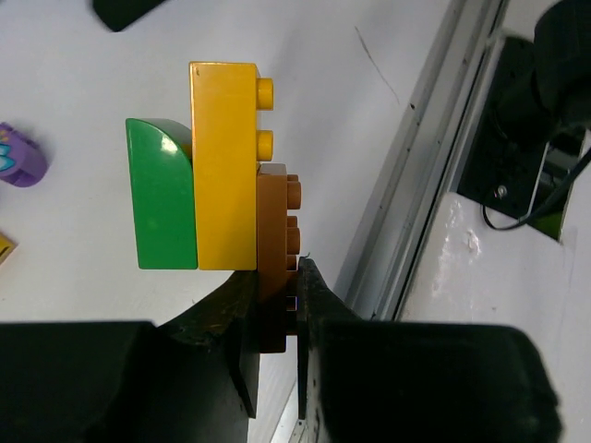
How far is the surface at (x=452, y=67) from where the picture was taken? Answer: 40.4 centimeters.
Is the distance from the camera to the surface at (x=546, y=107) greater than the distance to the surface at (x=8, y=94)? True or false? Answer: False.
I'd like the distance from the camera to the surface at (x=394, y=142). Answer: 37.1 centimeters.
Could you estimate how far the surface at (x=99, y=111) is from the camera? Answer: 34.7 centimeters.
